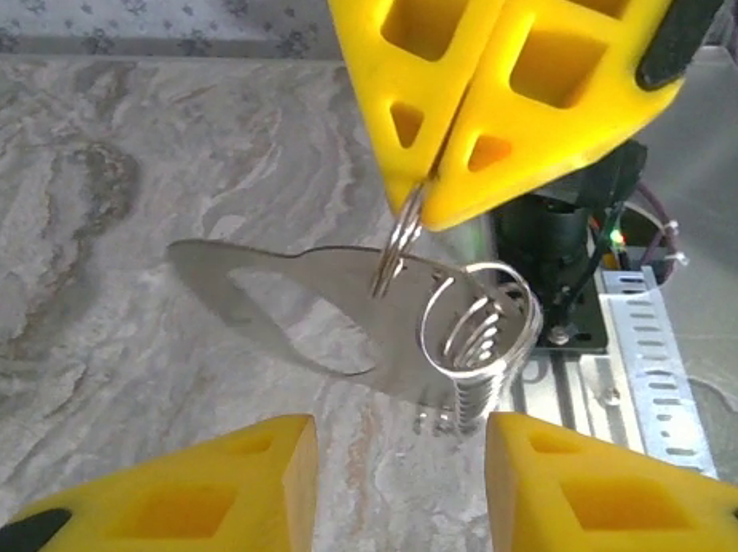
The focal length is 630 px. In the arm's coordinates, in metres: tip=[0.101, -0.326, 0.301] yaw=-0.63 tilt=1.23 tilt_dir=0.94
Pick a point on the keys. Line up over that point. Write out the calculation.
Keys: at (398, 249)
Spot straight below the gripper: below the picture
Gap right in the picture: about 0.000 m
Gap up in the picture: about 0.021 m
Picture right, in the arm's axes = (cos(yaw), sin(yaw)) = (cos(-0.63), sin(-0.63)) = (0.808, -0.589)
Picture up, in the arm's axes = (-sin(yaw), cos(yaw)) = (0.589, 0.808)
Move = gap right * picture right + gap up * picture up = 0.000 * (0.808, -0.589) + 0.021 * (0.589, 0.808) = (0.012, 0.017) m
Goal = tip + move = (0.101, -0.326) + (0.012, 0.017) = (0.113, -0.309) m
Distance to move = sqrt(0.012^2 + 0.017^2) = 0.021 m
Lined up before the move (within 0.02 m)? 0.021 >= 0.02, so no
